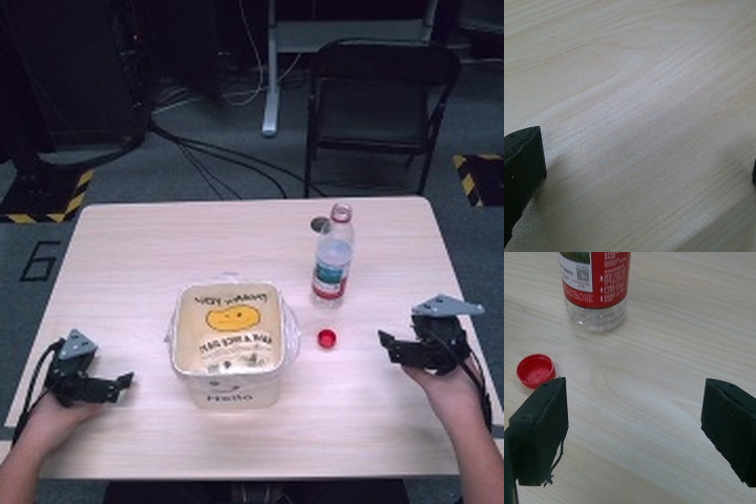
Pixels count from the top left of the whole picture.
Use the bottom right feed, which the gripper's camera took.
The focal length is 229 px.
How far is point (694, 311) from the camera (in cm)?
26.1
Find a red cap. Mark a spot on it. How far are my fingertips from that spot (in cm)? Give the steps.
Where the fingertips would meet: pixel (633, 391), depth ≈ 11.2 cm
Red cap: pixel (535, 370), depth ≈ 21.2 cm
Forward = object depth - fingertip depth = 21.2 - 11.2 = 10.0 cm
Right of the fingertips ≈ -8.2 cm
Down from the fingertips ≈ -1.4 cm
Total distance = √(forward² + right² + down²) = √(10.0² + (-8.2)² + (-1.4)²) = 13.0 cm
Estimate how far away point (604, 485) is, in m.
0.160
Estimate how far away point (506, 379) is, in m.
0.208
